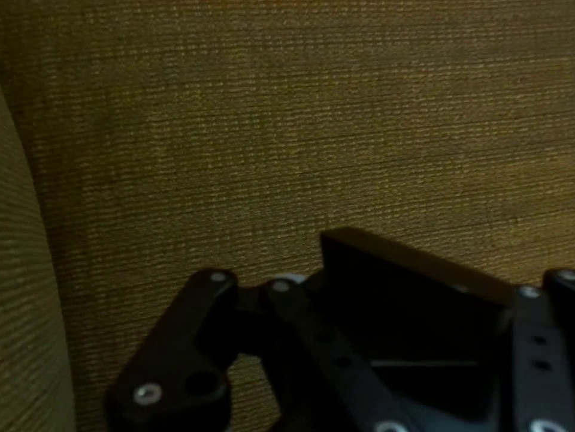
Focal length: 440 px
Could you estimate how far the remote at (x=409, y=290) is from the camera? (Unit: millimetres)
118 millimetres or so.
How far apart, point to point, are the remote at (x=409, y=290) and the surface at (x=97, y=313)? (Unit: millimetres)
roughly 203 millimetres
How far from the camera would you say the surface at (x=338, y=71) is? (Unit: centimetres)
Looks like 30.3 centimetres.
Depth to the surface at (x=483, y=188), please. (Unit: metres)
Estimated at 0.336 metres.
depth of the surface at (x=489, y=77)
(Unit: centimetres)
Maybe 34.2 centimetres.
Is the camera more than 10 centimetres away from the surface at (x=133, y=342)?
yes
